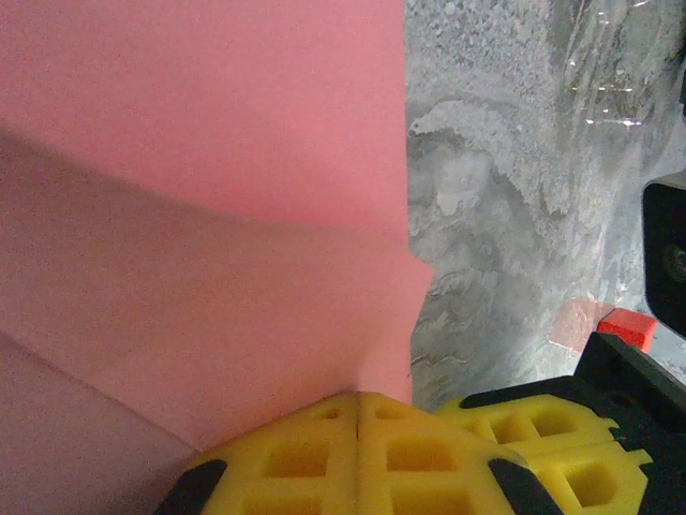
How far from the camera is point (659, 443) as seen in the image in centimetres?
10.0

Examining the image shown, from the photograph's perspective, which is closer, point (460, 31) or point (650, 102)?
point (460, 31)

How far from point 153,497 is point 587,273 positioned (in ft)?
0.79

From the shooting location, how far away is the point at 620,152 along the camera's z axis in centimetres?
21.2

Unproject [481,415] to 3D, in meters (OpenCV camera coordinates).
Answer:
(0.037, 0.044, 0.117)

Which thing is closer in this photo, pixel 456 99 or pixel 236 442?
pixel 236 442

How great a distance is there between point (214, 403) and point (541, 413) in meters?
0.09

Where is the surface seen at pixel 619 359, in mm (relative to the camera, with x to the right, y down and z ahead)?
(86, 32, 132)

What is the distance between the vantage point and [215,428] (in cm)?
6.6

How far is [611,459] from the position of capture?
0.312ft

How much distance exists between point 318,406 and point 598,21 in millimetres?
153

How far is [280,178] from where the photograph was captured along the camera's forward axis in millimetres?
62

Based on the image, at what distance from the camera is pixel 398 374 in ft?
0.34

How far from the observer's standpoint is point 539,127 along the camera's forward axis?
5.09 inches

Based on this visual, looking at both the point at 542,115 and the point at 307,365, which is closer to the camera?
the point at 307,365

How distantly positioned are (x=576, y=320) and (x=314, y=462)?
0.737 ft

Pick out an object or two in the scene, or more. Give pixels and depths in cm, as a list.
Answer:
- paper (204, 215): 5.5 cm
- red block (627, 327): 30.1 cm

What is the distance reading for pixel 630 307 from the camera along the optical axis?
0.42 meters
